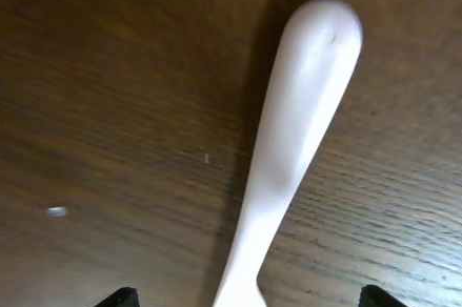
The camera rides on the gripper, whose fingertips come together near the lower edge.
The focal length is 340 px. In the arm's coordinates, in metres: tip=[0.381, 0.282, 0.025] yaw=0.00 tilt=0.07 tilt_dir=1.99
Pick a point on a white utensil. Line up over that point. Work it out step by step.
White utensil: at (321, 40)
Where the gripper would land: (251, 248)
Gap right in the picture ≈ 0.018 m
Gap up in the picture ≈ 0.068 m
Picture right, in the arm's axes = (cos(yaw), sin(yaw)) = (cos(0.00), sin(0.00)) = (1.000, 0.000)
Picture up, in the arm's axes = (-sin(yaw), cos(yaw)) = (0.000, 1.000)
Move = gap right × picture right + gap up × picture up = 0.018 × (1.000, 0.000) + 0.068 × (0.000, 1.000) = (0.018, 0.068) m
Goal = tip + move = (0.381, 0.282) + (0.018, 0.068) = (0.399, 0.350) m
Length of the move = √(0.018² + 0.068²) = 0.070 m
Already lined up (within 0.02 m)? 0.070 ≥ 0.02, so no
